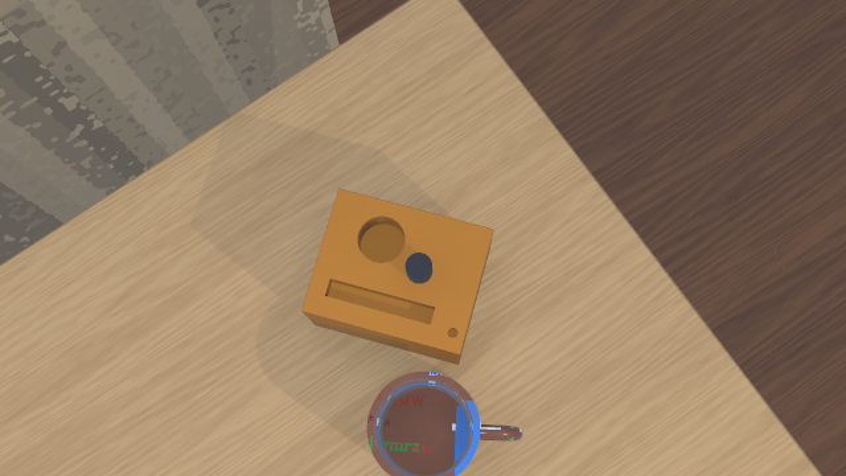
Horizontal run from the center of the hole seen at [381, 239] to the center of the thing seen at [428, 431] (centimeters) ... 13.5 cm
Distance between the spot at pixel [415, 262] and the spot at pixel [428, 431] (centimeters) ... 14.6 cm
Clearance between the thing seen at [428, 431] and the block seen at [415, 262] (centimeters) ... 1.6 cm
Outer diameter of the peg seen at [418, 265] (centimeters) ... 1.9 cm
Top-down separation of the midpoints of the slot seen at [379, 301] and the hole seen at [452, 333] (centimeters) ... 5.6 cm
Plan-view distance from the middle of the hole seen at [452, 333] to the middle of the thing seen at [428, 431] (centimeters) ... 6.8 cm
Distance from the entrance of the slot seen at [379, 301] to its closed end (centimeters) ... 1.3 cm
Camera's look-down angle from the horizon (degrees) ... 77 deg
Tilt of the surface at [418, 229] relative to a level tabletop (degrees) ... 0 deg
